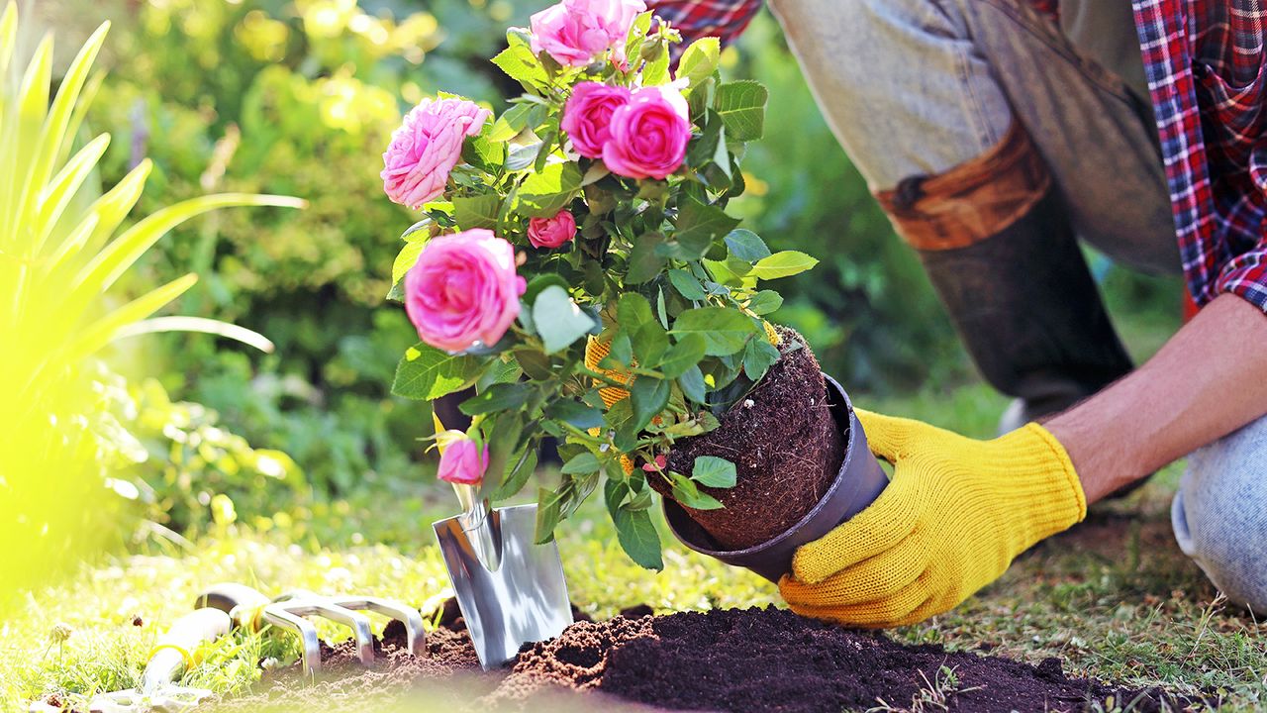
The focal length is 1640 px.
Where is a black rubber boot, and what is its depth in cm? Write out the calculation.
Pixel: (1031, 312)
Opposite edges: (989, 239), (1080, 398)
Span in the image = sqrt((1080 - 989)^2 + (398 - 239)^2) = 183 px
Physical span: about 14.8 cm
Distance from the camera = focal length * physical span / span in the image = 1640 * 14.8 / 183 = 132.6 cm
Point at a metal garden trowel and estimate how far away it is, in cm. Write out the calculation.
Pixel: (502, 576)
Opposite edges: (438, 421), (528, 642)
Span in the image = sqrt((528 - 438)^2 + (642 - 421)^2) = 239 px
Physical span: about 14.2 cm
Distance from the camera = focal length * physical span / span in the image = 1640 * 14.2 / 239 = 97.4 cm
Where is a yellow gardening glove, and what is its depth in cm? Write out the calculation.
Pixel: (936, 524)
Opposite edges: (792, 605), (1066, 454)
Span in the image = sqrt((1066 - 792)^2 + (605 - 454)^2) = 313 px
Physical span: about 18.8 cm
Distance from the camera = focal length * physical span / span in the image = 1640 * 18.8 / 313 = 98.5 cm
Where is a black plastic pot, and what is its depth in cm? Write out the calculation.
Pixel: (819, 519)
Opposite edges: (715, 558), (872, 456)
Span in the image = sqrt((872 - 715)^2 + (558 - 456)^2) = 187 px
Physical span: about 10.9 cm
Distance from the camera = focal length * physical span / span in the image = 1640 * 10.9 / 187 = 95.6 cm
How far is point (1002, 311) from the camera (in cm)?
131.1
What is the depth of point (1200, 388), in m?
1.034
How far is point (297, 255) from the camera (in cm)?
160.4
